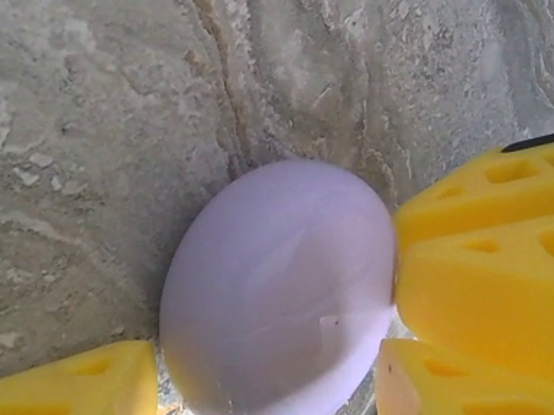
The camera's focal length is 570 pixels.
Euclidean pixel (31, 357)–the lilac egg-shaped plastic charging case at pixel (281, 294): 3.7 centimeters.
pixel (143, 165) → pixel (88, 172) length: 0.9 centimeters.
the lilac egg-shaped plastic charging case at pixel (281, 294) camera range: 8.7 centimeters.
